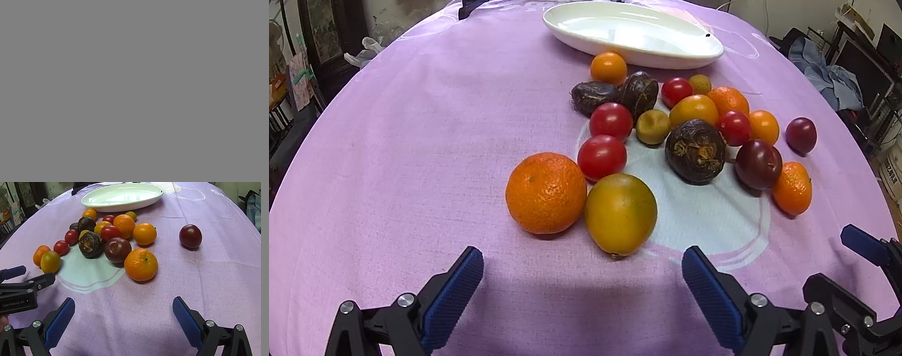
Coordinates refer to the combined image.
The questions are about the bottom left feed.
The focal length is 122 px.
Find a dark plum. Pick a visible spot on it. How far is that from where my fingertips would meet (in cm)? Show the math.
Where the fingertips would meet: pixel (125, 297), depth: about 12.9 cm
Dark plum: pixel (118, 250), depth: about 16.3 cm
Forward = object depth - fingertip depth = 16.3 - 12.9 = 3.4 cm
Right of the fingertips: about -1.0 cm
Down from the fingertips: about -5.5 cm
Total distance = sqrt(forward^2 + right^2 + down^2) = sqrt(3.4^2 + (-1.0)^2 + (-5.5)^2) = 6.5 cm
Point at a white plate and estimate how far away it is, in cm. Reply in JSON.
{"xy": [122, 197], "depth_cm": 36.2}
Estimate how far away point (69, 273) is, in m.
0.19
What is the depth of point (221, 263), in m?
0.15
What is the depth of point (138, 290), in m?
0.15
